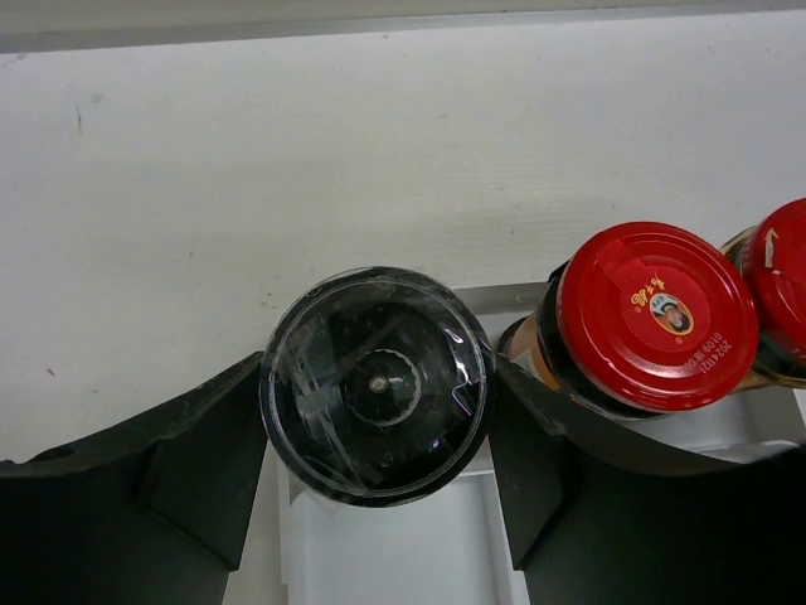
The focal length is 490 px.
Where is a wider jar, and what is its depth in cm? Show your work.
Pixel: (642, 328)
Edges: (565, 265), (726, 394)
Size in pixels = sqrt((726 - 565)^2 + (394 - 265)^2) = 206 px
Real size: about 6.5 cm
Depth = focal length * real size / size in pixels = 490 * 6.5 / 206 = 15.5 cm
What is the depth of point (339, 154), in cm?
33.7
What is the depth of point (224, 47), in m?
0.364
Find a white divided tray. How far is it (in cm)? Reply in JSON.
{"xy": [435, 548], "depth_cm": 26.0}
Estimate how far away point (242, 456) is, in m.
0.115
